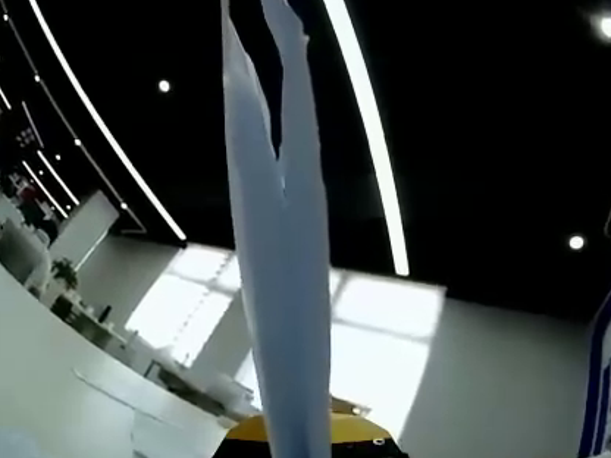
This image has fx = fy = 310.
Work out how far the spot at <564, 245> is from the camera's viewpoint. Use metres.
=> Around 2.13 m.
The spot at <564, 245> from the spot at <216, 256>, distance? Use metres.
=> Close to 4.41 m.
Range to the spot at <237, 326>? Use metres.
=> 3.36 m from the camera.
distance camera the spot at <50, 182>
Use metres.
=> Depth: 4.84 m.
How far is the spot at <190, 251> away from the spot at <237, 326>? Use metres.
=> About 1.96 m.
am i right that the spot at <140, 256> is further from camera than the spot at <216, 256>
Answer yes or no.
=> Yes.
How far back from the lens is the spot at <105, 187>? Use metres.
=> Roughly 4.97 m from the viewpoint.
How far off is the spot at <190, 251> from whoever took this picture? Use metres.
=> About 4.79 m.
